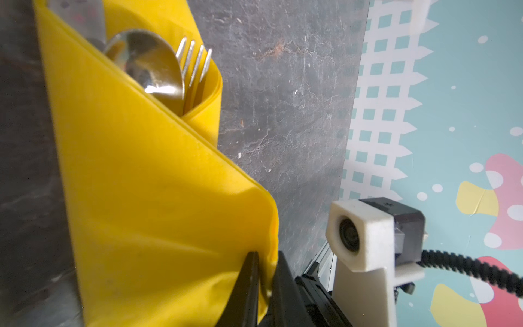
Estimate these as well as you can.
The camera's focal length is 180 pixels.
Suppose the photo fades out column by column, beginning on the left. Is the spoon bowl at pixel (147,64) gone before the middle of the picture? yes
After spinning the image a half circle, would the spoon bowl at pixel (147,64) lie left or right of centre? right
